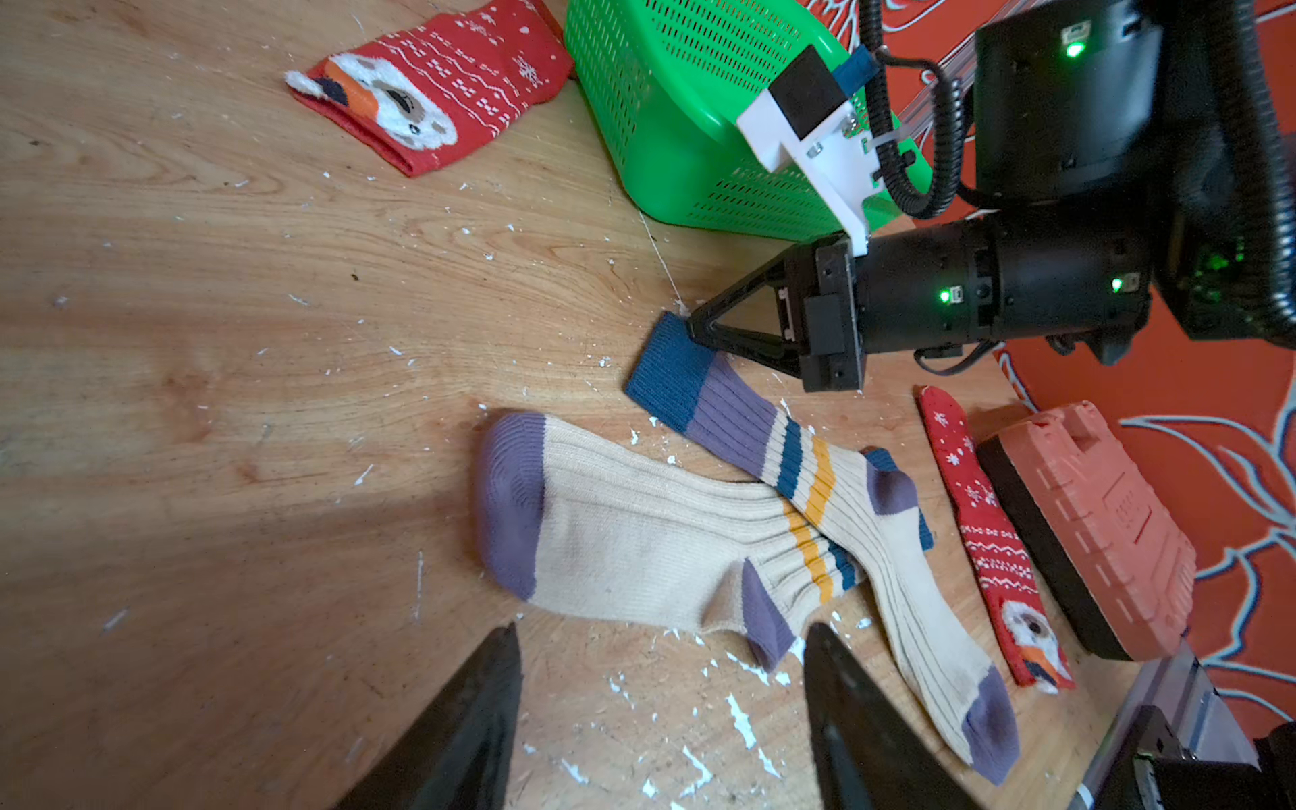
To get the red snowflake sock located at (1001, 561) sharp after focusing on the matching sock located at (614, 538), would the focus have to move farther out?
yes
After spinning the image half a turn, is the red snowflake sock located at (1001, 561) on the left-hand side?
yes
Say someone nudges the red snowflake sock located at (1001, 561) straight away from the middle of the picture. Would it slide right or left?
right
